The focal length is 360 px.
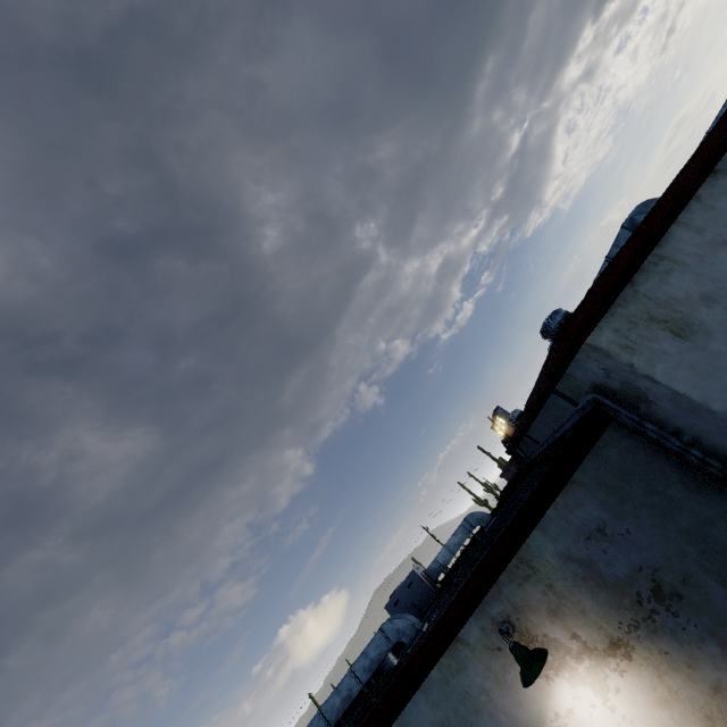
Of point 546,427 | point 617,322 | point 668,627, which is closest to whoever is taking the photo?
point 617,322

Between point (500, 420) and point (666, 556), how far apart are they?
16548mm

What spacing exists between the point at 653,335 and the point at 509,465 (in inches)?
541

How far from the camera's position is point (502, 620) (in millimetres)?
4543

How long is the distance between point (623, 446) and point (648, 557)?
4.23ft

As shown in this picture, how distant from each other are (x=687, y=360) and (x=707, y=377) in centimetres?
21

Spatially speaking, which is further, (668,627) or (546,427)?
(546,427)

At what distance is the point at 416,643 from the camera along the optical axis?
285 inches

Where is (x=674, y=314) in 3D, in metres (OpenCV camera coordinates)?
(3.14, -0.50, 3.67)

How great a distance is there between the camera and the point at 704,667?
3893mm

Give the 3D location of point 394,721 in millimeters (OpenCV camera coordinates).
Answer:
(385, 4417, 4480)

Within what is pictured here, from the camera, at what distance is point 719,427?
11.4 feet

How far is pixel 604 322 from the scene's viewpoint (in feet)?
12.6

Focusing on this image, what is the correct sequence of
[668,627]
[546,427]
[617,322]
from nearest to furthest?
[617,322]
[668,627]
[546,427]

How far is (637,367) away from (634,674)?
11.3 feet

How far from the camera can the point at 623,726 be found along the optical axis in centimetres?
393

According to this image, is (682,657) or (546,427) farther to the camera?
(546,427)

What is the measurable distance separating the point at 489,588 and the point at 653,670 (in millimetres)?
1785

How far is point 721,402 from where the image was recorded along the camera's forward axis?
130 inches

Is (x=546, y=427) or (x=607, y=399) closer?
(x=607, y=399)

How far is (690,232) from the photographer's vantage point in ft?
12.8

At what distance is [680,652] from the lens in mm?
3982

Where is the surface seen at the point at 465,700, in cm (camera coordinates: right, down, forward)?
(123, 407, 439)
